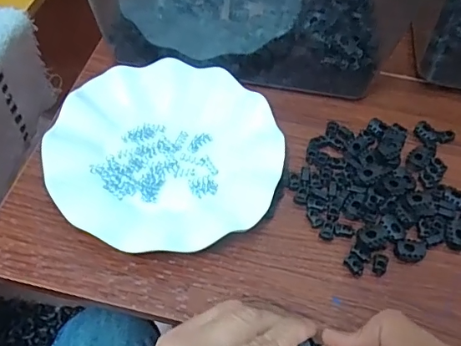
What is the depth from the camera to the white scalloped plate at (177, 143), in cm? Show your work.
Edge pixels: (41, 155), (284, 155)
Physical size across the view: about 19.8 cm
Size in the image = 284 - 41 = 243 px
Focal length: about 470 px
Distance from the camera = focal length * physical size / size in the image = 470 * 19.8 / 243 = 38.3 cm
